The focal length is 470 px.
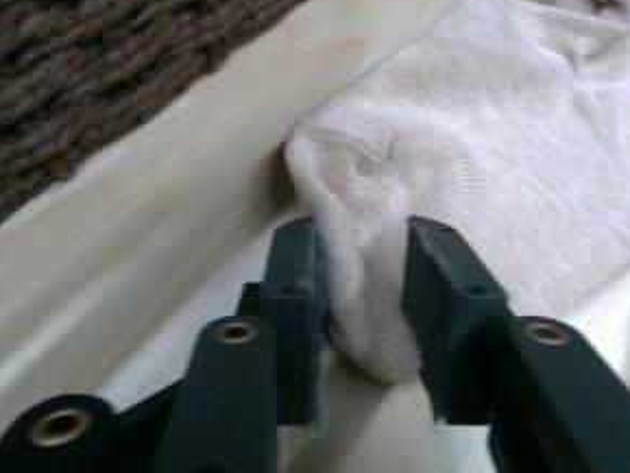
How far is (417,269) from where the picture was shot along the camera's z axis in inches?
3.43

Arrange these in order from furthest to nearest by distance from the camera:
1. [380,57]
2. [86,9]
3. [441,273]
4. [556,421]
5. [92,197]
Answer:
[380,57]
[92,197]
[86,9]
[441,273]
[556,421]

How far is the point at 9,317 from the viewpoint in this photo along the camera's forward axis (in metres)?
0.11

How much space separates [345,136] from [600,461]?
77mm

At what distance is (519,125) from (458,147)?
25 mm

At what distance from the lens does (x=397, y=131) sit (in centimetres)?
10.7

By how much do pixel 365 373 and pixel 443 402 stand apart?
24 mm

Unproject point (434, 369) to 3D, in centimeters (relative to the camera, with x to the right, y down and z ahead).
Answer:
(2.0, 2.2, 7.8)

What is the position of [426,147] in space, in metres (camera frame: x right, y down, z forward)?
(0.025, -0.020, 0.105)

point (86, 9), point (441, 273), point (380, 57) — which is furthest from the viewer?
point (380, 57)

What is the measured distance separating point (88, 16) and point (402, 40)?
0.09 m

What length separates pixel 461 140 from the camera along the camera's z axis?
10.9 centimetres

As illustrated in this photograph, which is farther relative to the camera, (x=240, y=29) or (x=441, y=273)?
(x=240, y=29)

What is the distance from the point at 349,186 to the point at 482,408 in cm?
5.1

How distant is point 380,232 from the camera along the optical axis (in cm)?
10.0

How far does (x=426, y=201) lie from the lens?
0.10 m

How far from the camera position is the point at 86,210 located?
12.1 centimetres

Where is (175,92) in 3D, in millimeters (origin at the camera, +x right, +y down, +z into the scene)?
(-40, -41, 134)

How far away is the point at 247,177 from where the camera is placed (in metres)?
0.13

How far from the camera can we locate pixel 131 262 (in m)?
0.12

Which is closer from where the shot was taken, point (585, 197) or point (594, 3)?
point (585, 197)

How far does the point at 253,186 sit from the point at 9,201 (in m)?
0.06

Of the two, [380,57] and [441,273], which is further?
[380,57]
